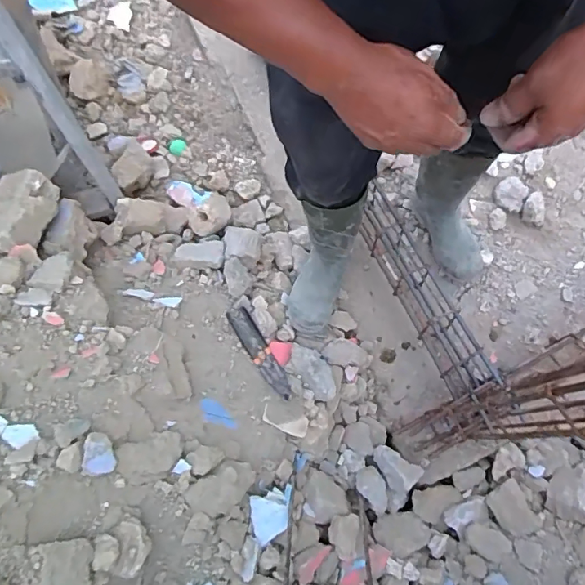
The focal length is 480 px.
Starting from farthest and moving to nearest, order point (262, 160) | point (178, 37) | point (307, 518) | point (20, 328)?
point (178, 37), point (262, 160), point (307, 518), point (20, 328)

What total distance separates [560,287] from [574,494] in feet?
1.494

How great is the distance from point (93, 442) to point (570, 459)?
94.4 cm

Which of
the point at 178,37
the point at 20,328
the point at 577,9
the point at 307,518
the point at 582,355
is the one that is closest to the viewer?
the point at 577,9

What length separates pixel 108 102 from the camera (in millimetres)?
1358

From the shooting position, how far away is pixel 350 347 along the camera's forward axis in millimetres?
1061

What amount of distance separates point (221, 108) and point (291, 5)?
1.057 metres

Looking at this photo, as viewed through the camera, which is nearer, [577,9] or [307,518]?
[577,9]

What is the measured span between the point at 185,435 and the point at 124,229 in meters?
0.506

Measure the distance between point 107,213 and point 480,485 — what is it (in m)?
1.045

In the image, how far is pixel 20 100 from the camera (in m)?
1.214

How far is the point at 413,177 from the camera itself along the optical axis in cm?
118.3

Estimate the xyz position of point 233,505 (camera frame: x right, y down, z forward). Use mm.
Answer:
(-100, 360, 813)

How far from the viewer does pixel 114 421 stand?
0.776 m

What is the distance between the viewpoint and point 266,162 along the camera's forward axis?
1.261m

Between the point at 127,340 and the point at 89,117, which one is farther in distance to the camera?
the point at 89,117

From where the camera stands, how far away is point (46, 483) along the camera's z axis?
0.686 meters

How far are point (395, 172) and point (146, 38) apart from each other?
86.3 centimetres

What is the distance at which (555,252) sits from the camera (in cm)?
113.0

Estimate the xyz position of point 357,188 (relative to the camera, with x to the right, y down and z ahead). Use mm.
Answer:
(106, -169, 774)

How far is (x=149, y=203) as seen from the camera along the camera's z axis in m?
1.103

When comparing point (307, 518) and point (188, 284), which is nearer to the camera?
point (307, 518)

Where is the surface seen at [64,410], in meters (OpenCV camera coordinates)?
(-0.352, 0.182, 0.747)
